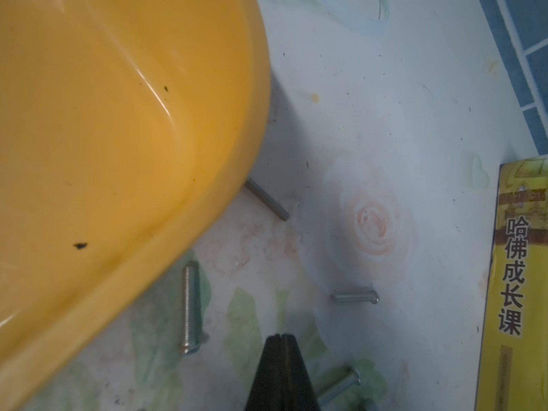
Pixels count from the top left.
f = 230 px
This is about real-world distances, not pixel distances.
Pixel (49, 218) lies at a distance from pixel (355, 187) of about 15.8 cm.
When pixel (341, 335) and pixel (480, 355) are compared by distance to the camera, the closer is pixel (341, 335).
Pixel (222, 392) appears at a camera distance of 10.5 cm.
